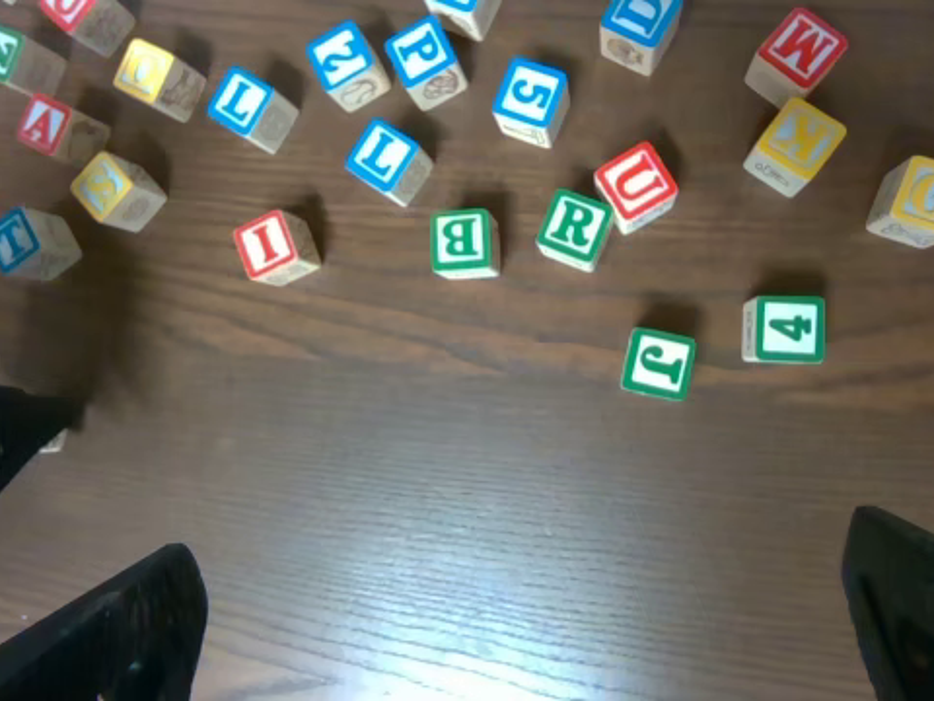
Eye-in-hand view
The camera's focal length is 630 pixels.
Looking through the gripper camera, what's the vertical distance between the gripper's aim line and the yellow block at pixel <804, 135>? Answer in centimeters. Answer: 4.0 centimeters up
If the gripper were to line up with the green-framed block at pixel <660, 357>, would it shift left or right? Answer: Right
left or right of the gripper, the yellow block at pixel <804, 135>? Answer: Right
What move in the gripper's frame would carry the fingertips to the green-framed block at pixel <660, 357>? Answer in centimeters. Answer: 7.4 centimeters right, 5.7 centimeters down, 19.8 centimeters forward
